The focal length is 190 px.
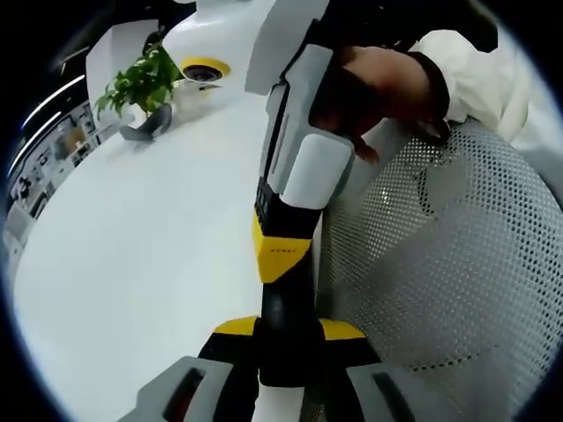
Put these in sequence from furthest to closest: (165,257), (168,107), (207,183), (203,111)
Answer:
(203,111), (168,107), (207,183), (165,257)

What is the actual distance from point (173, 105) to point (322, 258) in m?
0.59

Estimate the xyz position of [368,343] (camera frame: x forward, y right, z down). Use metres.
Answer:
(0.071, 0.037, 0.057)

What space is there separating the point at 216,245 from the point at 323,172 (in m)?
0.13

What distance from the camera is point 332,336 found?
3.26 inches

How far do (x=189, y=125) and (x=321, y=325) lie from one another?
0.55 m

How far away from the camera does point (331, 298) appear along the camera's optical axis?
0.459ft

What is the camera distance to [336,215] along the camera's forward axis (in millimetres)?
185

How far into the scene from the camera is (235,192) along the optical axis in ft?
0.70

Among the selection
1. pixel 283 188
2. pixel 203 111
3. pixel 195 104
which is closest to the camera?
pixel 283 188

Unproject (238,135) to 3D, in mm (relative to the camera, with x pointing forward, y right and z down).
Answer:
(334, -105, -179)

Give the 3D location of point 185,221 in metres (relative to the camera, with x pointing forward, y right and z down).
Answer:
(0.185, -0.118, -0.004)

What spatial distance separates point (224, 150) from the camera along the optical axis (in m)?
0.29

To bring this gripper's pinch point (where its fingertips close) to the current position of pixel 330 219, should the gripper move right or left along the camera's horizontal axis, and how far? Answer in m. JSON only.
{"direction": "right", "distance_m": 0.043}

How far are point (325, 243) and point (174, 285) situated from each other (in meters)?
0.15

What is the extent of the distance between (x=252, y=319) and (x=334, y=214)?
5.09 inches

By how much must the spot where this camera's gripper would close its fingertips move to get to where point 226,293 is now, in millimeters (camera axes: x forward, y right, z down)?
(12, -49, 5)

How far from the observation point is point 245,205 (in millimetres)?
202

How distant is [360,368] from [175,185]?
28.5cm

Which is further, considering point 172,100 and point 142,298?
point 172,100

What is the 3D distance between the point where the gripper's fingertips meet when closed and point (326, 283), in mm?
41

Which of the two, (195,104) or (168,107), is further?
(195,104)

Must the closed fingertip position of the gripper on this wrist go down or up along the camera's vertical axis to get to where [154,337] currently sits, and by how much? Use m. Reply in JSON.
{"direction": "down", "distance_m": 0.043}

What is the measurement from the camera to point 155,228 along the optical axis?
0.18m

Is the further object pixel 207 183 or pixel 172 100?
pixel 172 100

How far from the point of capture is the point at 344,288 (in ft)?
0.47

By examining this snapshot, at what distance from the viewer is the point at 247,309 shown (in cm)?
12.9
